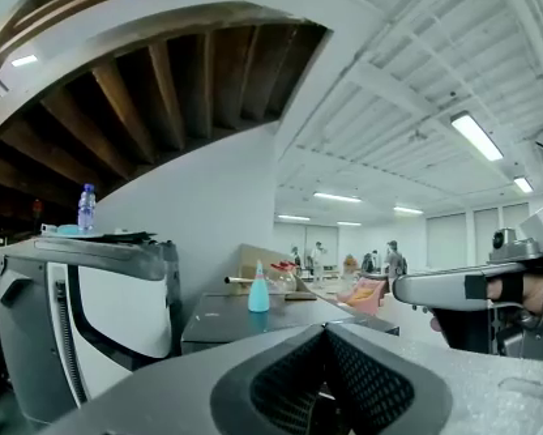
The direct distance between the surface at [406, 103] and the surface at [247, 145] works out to 6 feet.
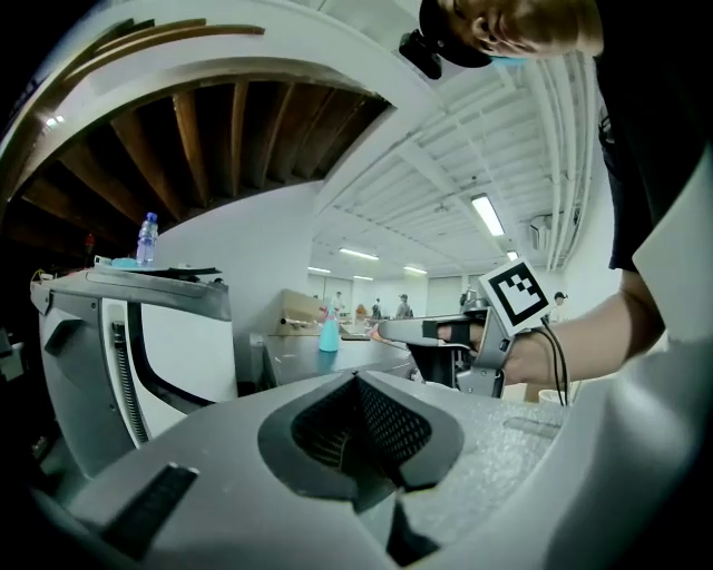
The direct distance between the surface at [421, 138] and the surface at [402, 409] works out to 7 feet.
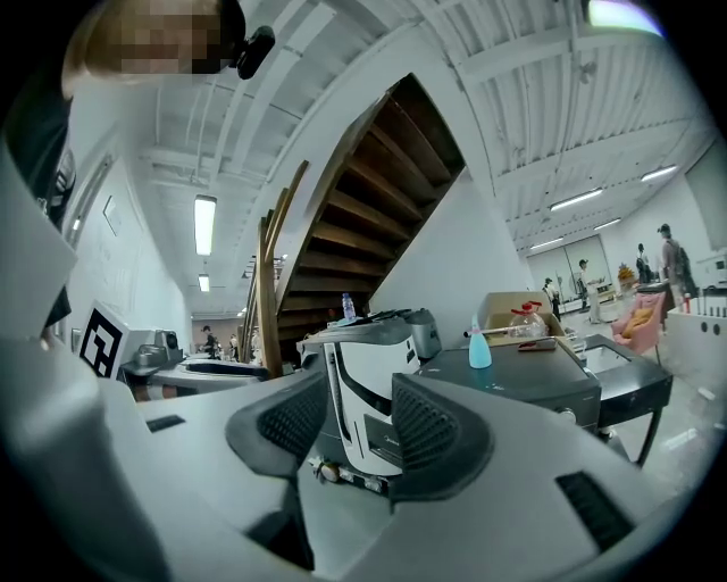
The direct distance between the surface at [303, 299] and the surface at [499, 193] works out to 10 feet.
